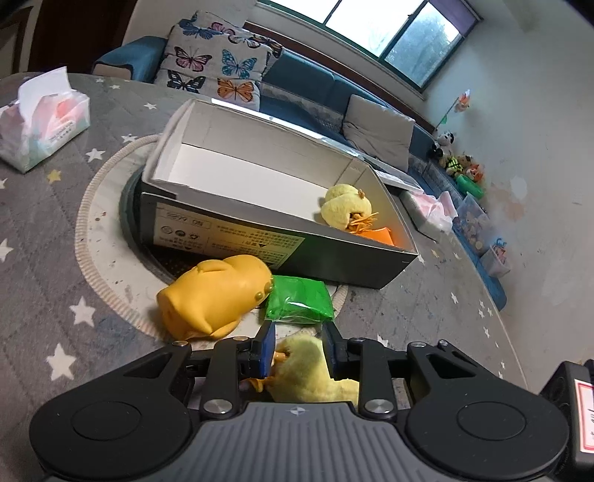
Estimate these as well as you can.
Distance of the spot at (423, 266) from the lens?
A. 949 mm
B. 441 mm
B. 441 mm
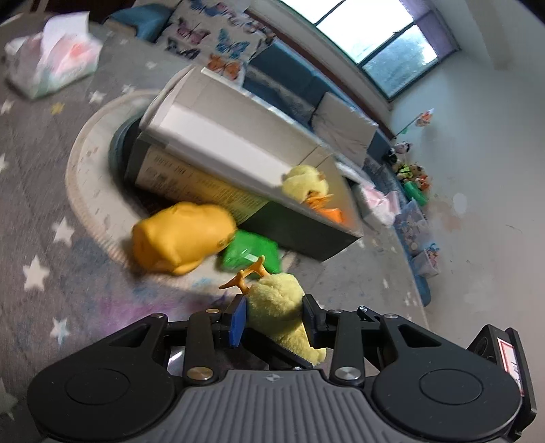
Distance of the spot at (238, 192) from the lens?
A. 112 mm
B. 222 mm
B. 222 mm
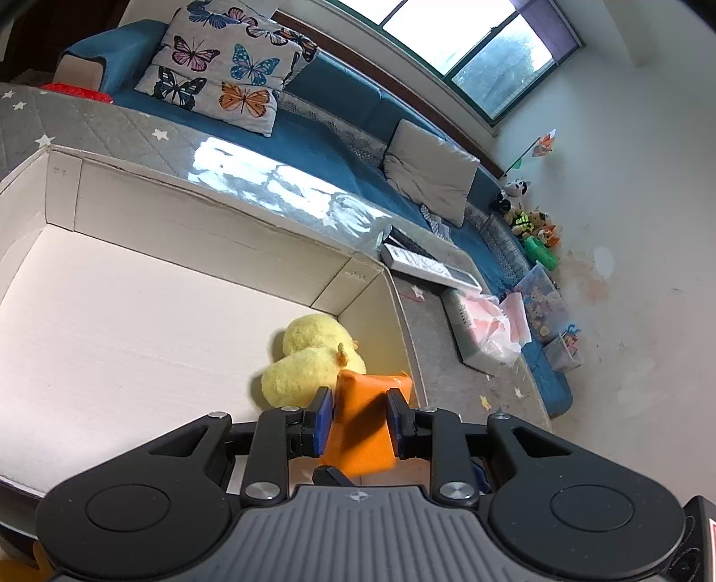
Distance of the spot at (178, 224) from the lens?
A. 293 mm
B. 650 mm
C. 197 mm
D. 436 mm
C. 197 mm
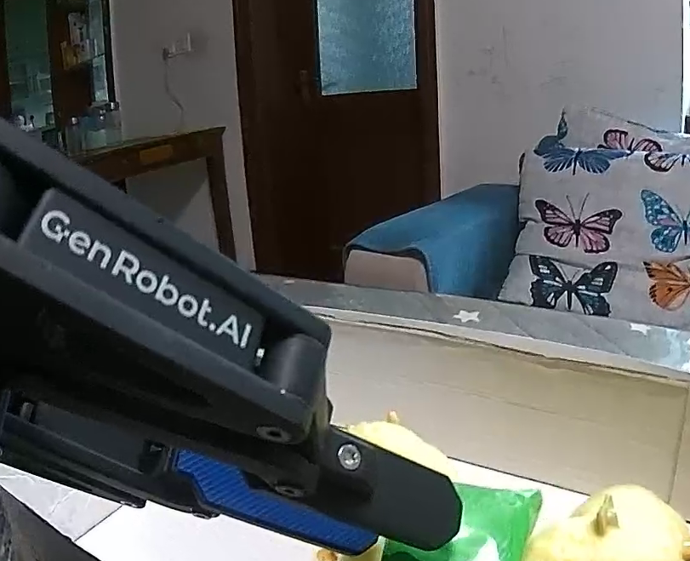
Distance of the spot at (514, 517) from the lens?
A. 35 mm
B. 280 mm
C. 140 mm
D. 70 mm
C. 140 mm
